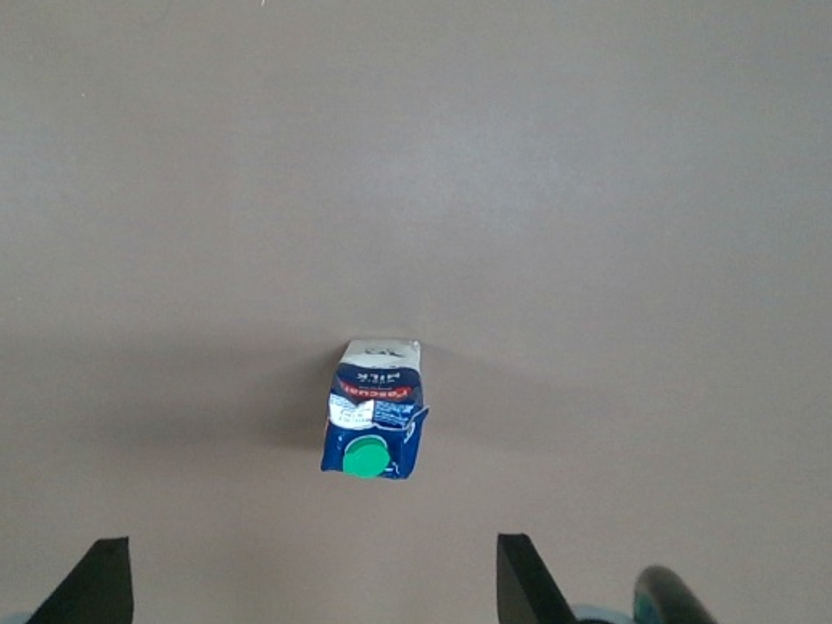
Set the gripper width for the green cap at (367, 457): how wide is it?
3.2 cm
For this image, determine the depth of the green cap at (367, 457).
45.8 cm
